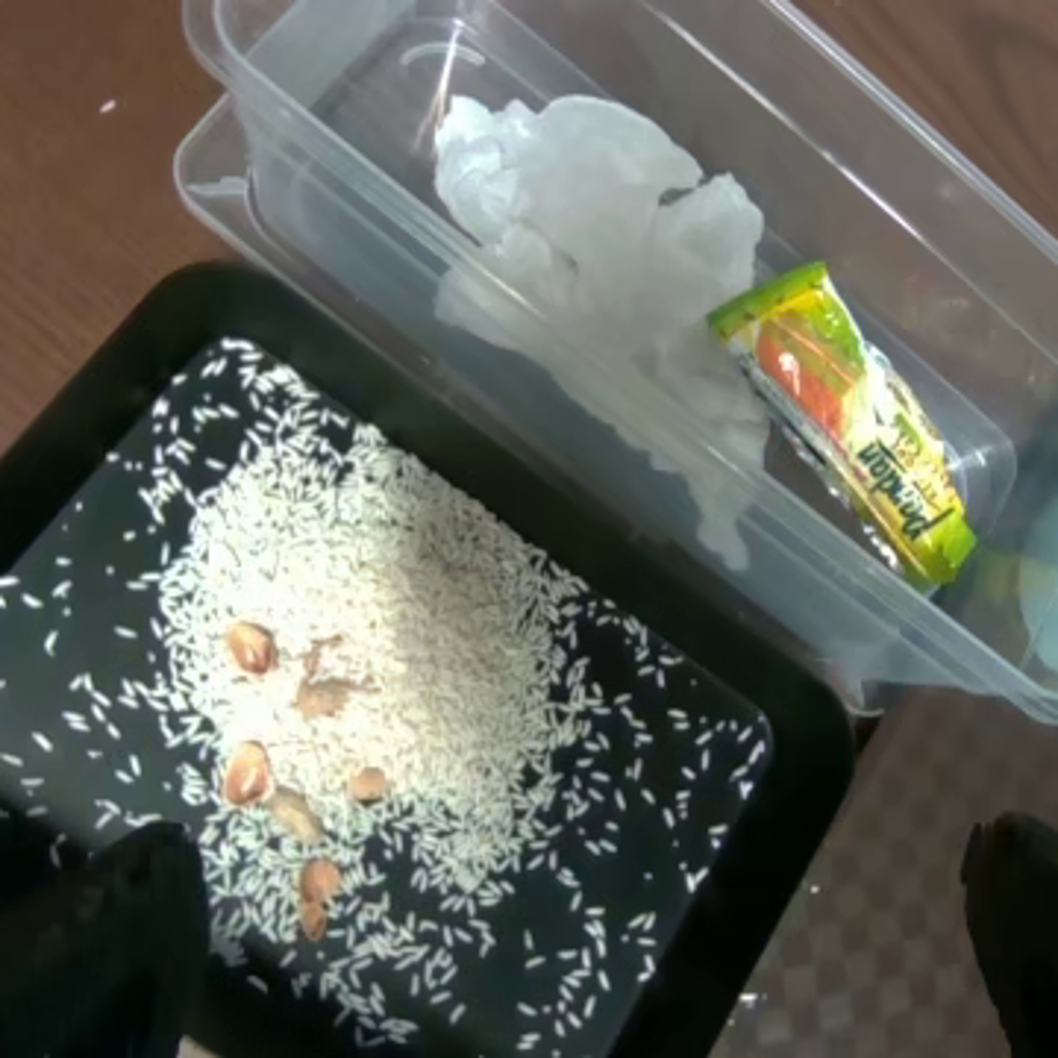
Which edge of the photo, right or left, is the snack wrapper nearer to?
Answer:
Right.
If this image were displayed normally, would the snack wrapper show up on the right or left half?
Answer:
Right.
